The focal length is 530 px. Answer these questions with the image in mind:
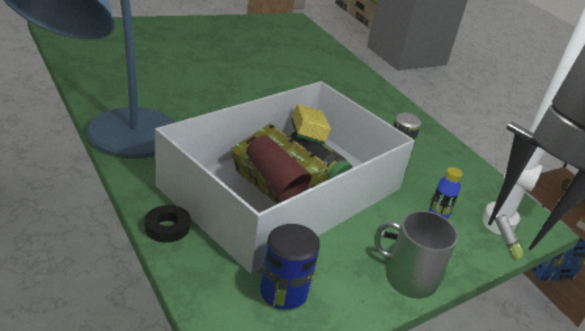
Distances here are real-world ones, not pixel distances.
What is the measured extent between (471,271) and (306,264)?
33.6cm

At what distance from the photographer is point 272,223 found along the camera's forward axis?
0.811 metres

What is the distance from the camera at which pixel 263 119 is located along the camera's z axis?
108.1cm

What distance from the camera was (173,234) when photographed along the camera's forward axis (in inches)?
34.52

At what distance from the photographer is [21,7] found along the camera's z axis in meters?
0.730

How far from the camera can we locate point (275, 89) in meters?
1.338

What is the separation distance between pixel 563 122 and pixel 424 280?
1.345 feet

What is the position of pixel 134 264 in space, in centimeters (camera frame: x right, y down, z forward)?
(-50.0, 32.2, 184.4)

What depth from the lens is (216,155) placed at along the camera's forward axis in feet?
3.426

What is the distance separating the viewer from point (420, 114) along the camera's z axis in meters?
1.345

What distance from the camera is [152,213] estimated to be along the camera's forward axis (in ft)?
2.967

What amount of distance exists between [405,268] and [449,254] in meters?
0.073

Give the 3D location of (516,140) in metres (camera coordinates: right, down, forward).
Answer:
(0.232, -0.026, 0.524)

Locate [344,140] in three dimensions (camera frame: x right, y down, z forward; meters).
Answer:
(0.113, -0.053, 1.144)

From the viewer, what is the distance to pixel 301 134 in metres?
1.018

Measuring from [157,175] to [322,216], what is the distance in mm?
293

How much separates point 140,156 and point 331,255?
40.4 cm
